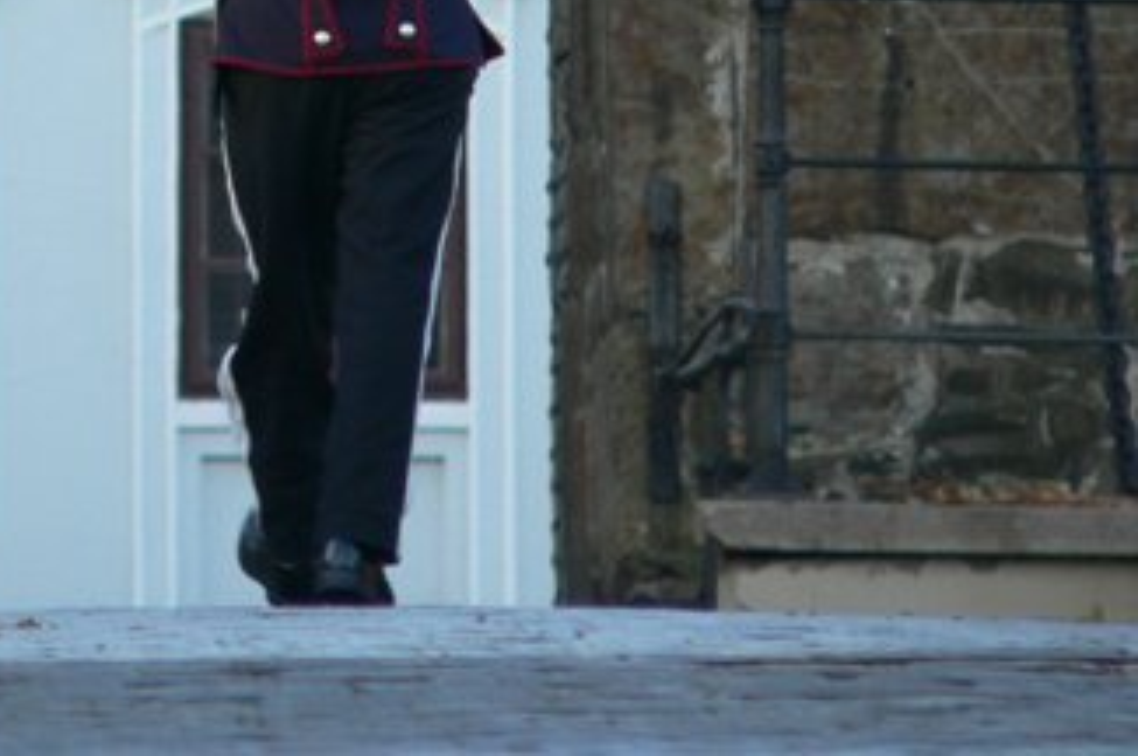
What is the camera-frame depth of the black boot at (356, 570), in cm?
4135.0
